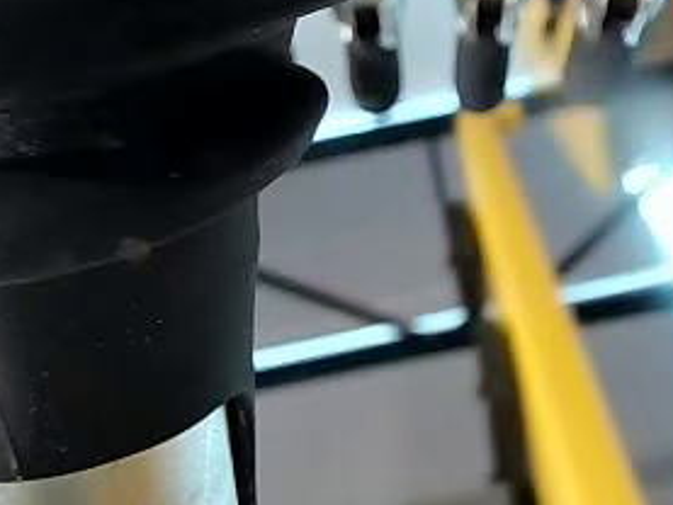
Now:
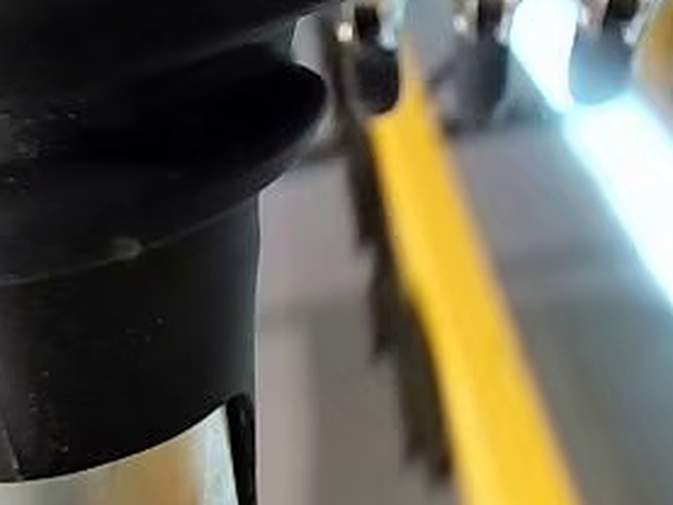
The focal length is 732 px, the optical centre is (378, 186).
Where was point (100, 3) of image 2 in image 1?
on the gripper
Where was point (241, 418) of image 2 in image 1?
on the gripper
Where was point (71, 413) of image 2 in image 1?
on the gripper
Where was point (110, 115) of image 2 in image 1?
on the gripper
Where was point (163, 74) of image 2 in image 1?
on the gripper
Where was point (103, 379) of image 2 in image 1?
on the gripper
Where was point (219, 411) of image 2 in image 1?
on the gripper
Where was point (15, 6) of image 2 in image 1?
on the gripper
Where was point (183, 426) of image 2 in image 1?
on the gripper
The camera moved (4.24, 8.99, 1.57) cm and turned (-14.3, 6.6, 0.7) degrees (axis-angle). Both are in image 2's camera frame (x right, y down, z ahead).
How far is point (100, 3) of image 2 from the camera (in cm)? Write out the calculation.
Same point in image 1: it moves with the camera, so can't triangulate
Depth ≈ 5.3 cm
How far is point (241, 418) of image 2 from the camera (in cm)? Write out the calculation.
Same point in image 1: it moves with the camera, so can't triangulate
Depth ≈ 9.1 cm
